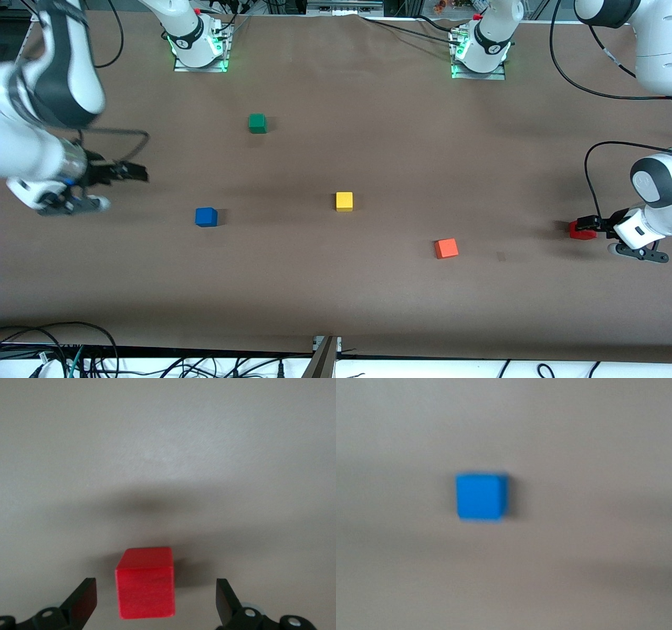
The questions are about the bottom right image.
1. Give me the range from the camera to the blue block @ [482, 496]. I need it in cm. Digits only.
36.7
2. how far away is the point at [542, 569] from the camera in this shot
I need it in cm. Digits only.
42.0
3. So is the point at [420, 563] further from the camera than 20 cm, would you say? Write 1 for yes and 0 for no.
1
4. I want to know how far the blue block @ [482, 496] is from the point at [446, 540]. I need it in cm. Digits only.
10.4
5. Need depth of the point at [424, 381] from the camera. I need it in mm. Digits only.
401
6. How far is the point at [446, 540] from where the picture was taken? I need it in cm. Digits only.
43.8
